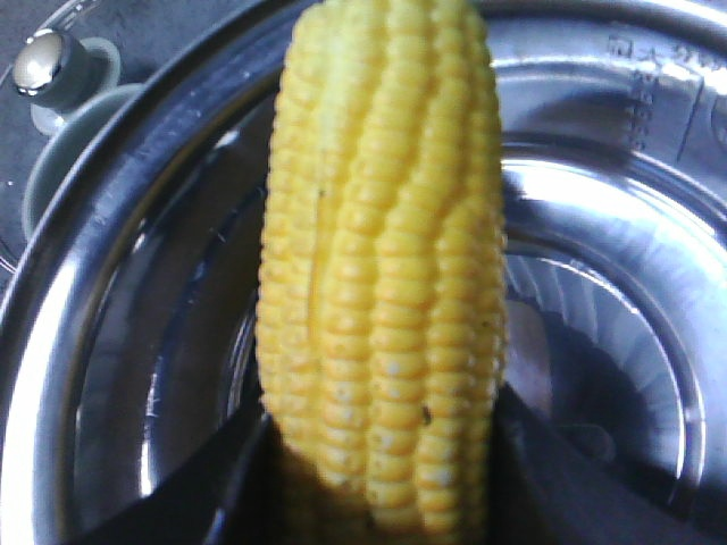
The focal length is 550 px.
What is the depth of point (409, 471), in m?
0.082
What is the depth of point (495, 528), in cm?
8.5
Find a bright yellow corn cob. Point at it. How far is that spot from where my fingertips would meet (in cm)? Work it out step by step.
Where the fingertips would meet: pixel (371, 411), depth ≈ 11.7 cm
Bright yellow corn cob: pixel (382, 315), depth ≈ 8.2 cm
Ahead = object depth − fingertip depth = 8.2 − 11.7 = -3.5 cm
Right of the fingertips ≈ 0.1 cm
Down from the fingertips ≈ -2.4 cm
Total distance = √(ahead² + right² + down²) = √((-3.5)² + 0.1² + (-2.4)²) = 4.2 cm
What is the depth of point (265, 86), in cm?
16.7
